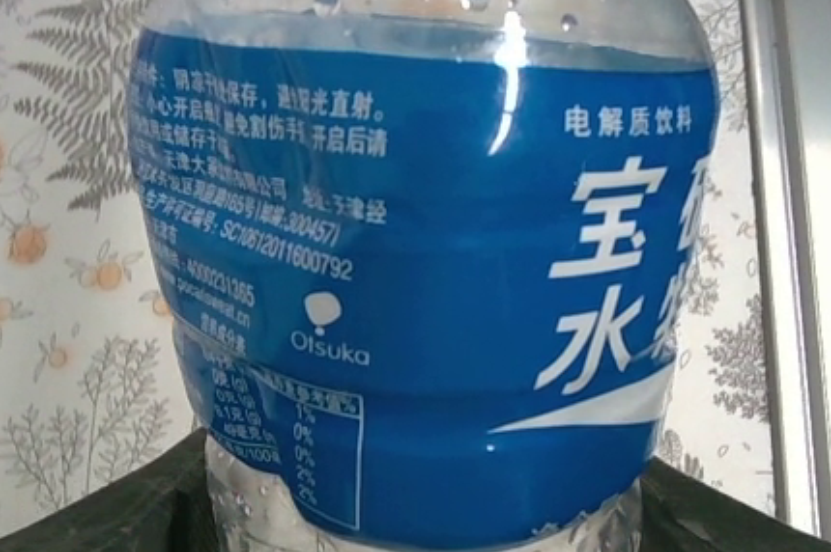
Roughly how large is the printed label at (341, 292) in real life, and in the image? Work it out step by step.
Real size ≈ 5.2 cm
Edges: (161, 280), (674, 316)
Size in pixels = √((674 - 161)² + (316 - 280)²) = 514 px
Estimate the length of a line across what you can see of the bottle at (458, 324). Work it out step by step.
Real size ≈ 5.0 cm
Edges: (176, 324), (671, 324)
Size in pixels = 671 - 176 = 495 px
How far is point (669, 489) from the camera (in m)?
0.098
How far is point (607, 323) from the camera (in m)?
0.066
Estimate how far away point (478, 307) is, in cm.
6.1
